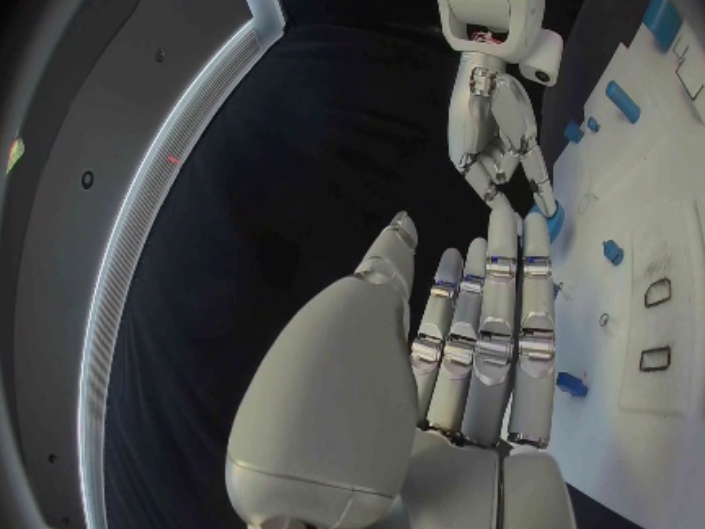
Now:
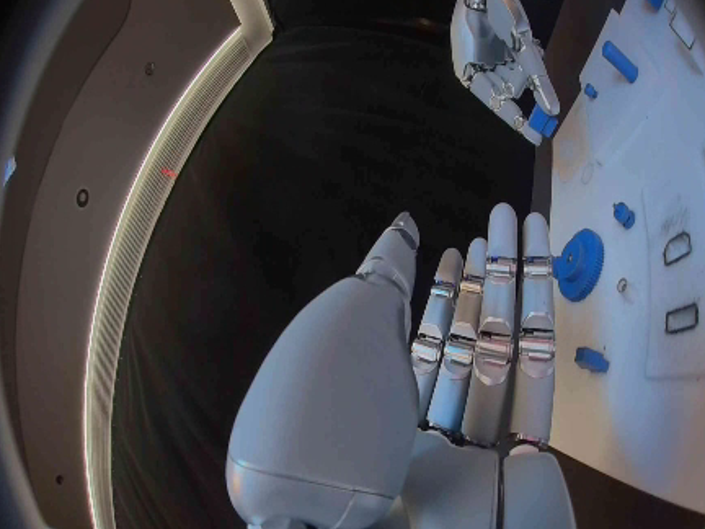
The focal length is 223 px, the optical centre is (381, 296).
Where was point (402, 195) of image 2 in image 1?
[403, 202]
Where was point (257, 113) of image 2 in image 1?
[263, 108]
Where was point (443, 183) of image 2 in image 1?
[444, 193]
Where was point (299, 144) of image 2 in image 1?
[304, 143]
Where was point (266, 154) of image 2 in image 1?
[271, 150]
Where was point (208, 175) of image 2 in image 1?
[212, 166]
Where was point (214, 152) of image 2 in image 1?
[219, 144]
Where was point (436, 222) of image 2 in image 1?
[435, 232]
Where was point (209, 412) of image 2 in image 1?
[205, 401]
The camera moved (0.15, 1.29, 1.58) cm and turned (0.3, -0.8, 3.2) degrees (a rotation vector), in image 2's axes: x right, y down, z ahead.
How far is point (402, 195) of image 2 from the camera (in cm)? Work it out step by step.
Match in image 1: (403, 202)
Lens distortion: too large to triangulate
Estimated depth ≈ 64.5 cm
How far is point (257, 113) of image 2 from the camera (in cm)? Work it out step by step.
Match in image 1: (263, 108)
Lens distortion: too large to triangulate
Estimated depth ≈ 77.3 cm
